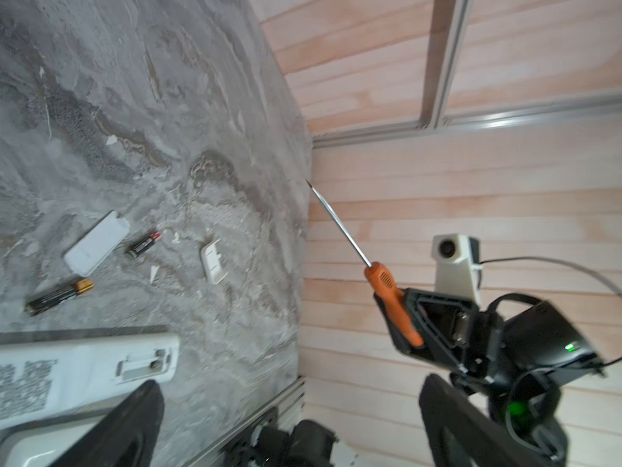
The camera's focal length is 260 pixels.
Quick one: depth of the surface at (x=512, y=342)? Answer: 30.8 cm
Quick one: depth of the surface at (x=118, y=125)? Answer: 24.6 cm
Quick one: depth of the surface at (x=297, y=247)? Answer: 74.1 cm
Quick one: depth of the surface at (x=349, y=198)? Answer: 89.0 cm
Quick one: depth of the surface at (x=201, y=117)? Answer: 36.3 cm
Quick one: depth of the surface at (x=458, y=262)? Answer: 31.2 cm
